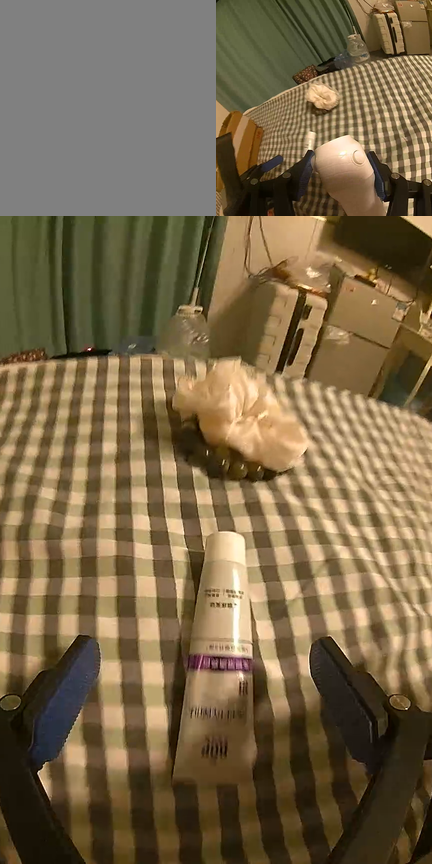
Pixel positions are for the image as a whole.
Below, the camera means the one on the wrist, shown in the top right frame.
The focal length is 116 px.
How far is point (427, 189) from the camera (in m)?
0.052
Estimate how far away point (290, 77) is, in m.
1.223
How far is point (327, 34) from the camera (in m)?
1.361
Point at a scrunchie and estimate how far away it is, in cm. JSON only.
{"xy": [322, 97], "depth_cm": 26.9}
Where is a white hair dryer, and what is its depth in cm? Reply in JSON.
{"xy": [350, 176], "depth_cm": 8.0}
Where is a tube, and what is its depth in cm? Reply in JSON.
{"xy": [309, 143], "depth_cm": 23.2}
